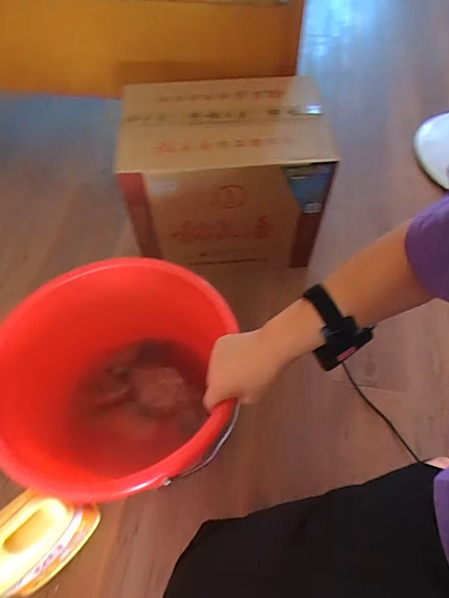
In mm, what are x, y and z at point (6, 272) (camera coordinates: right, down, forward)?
(-505, -62, 914)

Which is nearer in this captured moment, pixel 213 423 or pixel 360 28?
pixel 213 423

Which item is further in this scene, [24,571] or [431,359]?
[431,359]

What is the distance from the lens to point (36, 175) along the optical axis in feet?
3.520

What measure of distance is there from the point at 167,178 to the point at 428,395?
2.079 feet

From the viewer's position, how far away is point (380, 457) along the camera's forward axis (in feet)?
2.343

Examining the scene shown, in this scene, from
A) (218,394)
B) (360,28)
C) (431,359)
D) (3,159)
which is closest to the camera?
(218,394)

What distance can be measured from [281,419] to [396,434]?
233mm

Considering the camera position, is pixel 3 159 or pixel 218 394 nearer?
pixel 218 394

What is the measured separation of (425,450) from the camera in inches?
28.48

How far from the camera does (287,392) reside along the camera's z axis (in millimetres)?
696

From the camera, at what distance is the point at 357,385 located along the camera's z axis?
76.7 centimetres

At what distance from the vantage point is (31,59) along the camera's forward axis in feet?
4.031

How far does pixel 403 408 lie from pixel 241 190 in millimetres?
513

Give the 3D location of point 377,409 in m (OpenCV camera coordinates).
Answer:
(0.293, 0.212, 0.755)

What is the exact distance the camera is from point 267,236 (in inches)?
32.82

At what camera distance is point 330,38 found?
5.283 feet

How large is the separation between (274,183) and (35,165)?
690 millimetres

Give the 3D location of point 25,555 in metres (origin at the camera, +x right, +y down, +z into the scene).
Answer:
(-0.244, 0.315, 0.484)

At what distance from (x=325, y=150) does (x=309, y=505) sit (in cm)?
65.0

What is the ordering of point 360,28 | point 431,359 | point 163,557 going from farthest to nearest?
point 360,28 → point 431,359 → point 163,557

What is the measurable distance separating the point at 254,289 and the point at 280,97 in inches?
15.47

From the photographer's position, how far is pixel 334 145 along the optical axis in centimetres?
80.8
